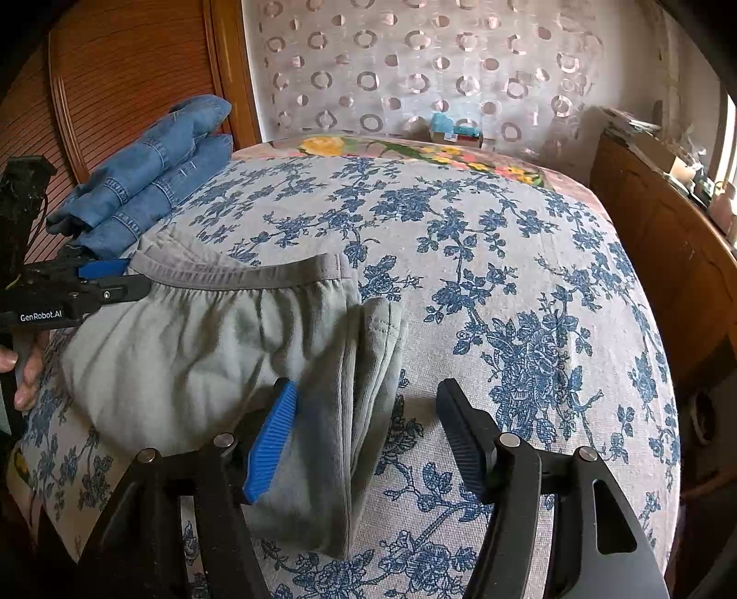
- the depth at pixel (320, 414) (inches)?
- 4.7 inches
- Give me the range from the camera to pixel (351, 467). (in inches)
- 4.4 inches
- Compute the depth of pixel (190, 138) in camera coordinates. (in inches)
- 10.2 inches
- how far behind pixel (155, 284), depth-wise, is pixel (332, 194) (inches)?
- 3.9 inches
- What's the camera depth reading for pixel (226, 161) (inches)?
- 12.8 inches
